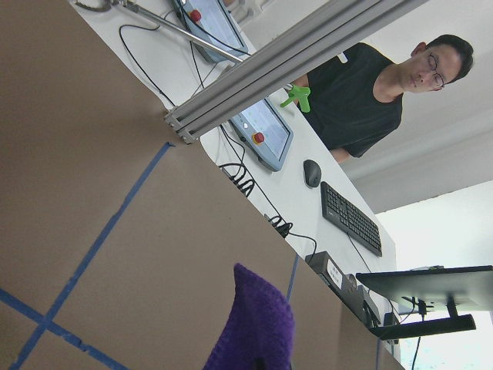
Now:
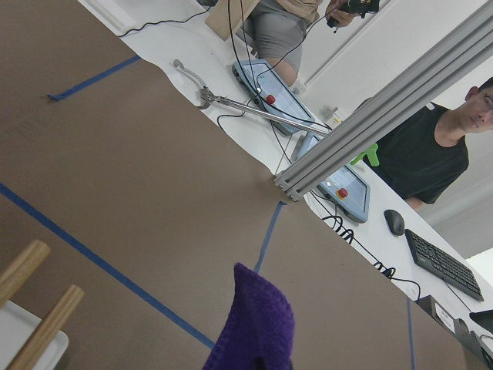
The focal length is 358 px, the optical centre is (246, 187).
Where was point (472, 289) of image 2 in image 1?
[374, 245]
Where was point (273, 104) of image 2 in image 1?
[198, 22]
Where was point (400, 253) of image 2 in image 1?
[310, 205]
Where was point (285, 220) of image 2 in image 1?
[169, 164]
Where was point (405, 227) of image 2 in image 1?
[322, 179]
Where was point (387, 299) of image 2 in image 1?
[273, 256]
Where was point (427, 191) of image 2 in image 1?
[356, 144]
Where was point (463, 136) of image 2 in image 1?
[401, 94]
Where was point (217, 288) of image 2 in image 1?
[48, 241]
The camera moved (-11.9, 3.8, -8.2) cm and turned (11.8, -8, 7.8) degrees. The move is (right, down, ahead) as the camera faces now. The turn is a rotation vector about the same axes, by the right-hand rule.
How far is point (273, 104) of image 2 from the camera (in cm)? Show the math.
Match in image 1: (198, 22)
Lens distortion: small
Corrected for the turn = (198, 22) rotated by (-11.8, 8, -7.8) degrees = (234, 110)
Shift in x = 234 - 273 = -39 px
Pixels from centre = 234 - 246 = -12 px
Depth = (focal length * move right - pixels from centre * move ahead) / shift = (358 * (-11.9) - (-12) * (-8.2)) / (-39) = (-4260.2 - 98.4) / (-39) = -4358.6 / (-39) = 111.8 cm
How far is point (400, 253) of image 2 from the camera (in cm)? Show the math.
Match in image 1: (310, 205)
Lens distortion: small
Corrected for the turn = (310, 205) rotated by (-11.8, 8, -7.8) degrees = (373, 270)
Shift in x = 373 - 400 = -27 px
Pixels from centre = 373 - 246 = 127 px
Depth = (focal length * move right - pixels from centre * move ahead) / shift = (358 * (-11.9) - 127 * (-8.2)) / (-27) = (-4260.2 - (-1041.4)) / (-27) = -3218.8 / (-27) = 119.2 cm
